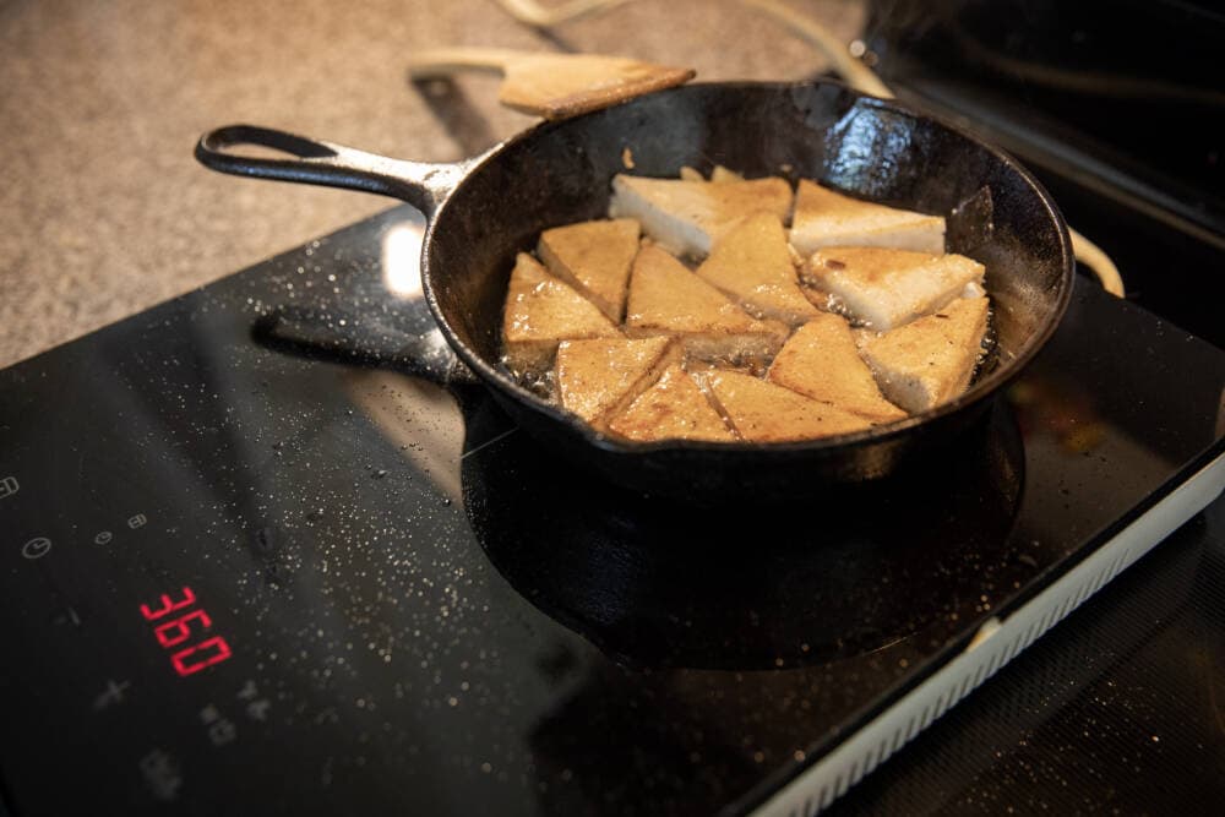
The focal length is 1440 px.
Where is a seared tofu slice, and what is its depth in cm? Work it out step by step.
Location: (695, 207)
Endpoints: (609, 211), (790, 203)
Span in pixels = √((790 - 609)² + (211 - 203)²) = 181 px
Real span ≈ 8.5 cm
Distance from the camera = focal length × real span / span in pixels = 1440 × 8.5 / 181 = 67.6 cm
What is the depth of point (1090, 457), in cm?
56.2
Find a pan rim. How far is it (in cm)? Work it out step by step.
Location: (760, 447)
Endpoints: (436, 320), (1073, 276)
Span in pixels = √((1073 - 436)² + (320 - 276)²) = 639 px
Real span ≈ 22.0 cm
Distance from the camera = focal length × real span / span in pixels = 1440 × 22.0 / 639 = 49.6 cm
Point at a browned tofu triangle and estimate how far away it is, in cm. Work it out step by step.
Location: (777, 410)
Endpoints: (711, 390), (870, 426)
Span in pixels = √((870 - 711)² + (426 - 390)²) = 163 px
Real span ≈ 6.3 cm
Distance from the camera = focal length × real span / span in pixels = 1440 × 6.3 / 163 = 55.7 cm
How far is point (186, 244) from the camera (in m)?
0.78
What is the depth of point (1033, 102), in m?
0.73
